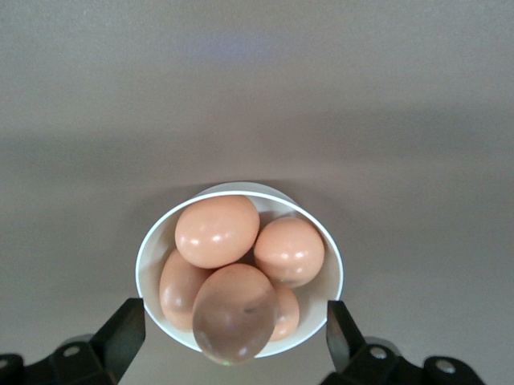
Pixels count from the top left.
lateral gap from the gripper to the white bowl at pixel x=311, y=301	right by 46 mm
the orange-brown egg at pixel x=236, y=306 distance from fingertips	16 mm
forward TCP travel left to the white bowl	39 mm
